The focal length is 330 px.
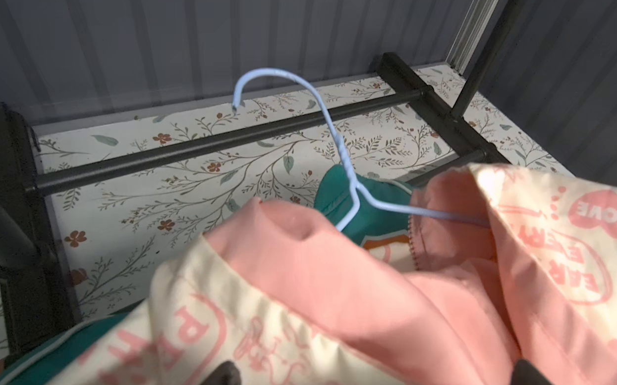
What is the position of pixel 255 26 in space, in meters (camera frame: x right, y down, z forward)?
(-0.071, -0.227, 0.506)

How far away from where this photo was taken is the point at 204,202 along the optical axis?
41.0 cm

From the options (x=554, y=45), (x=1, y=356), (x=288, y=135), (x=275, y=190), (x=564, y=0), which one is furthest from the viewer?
(x=554, y=45)

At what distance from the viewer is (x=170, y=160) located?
40.5cm

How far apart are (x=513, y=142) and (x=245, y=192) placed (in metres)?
0.503

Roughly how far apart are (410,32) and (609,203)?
0.595 meters

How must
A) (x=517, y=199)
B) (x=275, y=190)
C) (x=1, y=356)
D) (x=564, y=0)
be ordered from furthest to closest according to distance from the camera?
(x=564, y=0) → (x=275, y=190) → (x=1, y=356) → (x=517, y=199)

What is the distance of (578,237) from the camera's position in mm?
143

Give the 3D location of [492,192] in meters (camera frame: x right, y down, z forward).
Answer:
(0.093, 0.000, 0.154)

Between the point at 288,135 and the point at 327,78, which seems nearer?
the point at 288,135

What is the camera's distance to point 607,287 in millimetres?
131

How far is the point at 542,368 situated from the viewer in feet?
0.411

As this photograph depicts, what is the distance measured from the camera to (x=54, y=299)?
0.298 m

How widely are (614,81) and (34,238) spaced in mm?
813

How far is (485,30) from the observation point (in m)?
0.687

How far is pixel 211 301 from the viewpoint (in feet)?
0.423

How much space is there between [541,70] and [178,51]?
0.657 meters

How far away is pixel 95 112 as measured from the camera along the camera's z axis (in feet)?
1.625

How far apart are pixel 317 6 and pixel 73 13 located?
301 mm

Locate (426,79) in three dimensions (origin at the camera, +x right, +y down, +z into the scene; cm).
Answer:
(25.4, -22.5, 67.2)

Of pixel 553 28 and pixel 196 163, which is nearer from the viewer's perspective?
pixel 196 163

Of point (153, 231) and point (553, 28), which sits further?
point (553, 28)

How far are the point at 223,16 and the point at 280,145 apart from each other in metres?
0.178
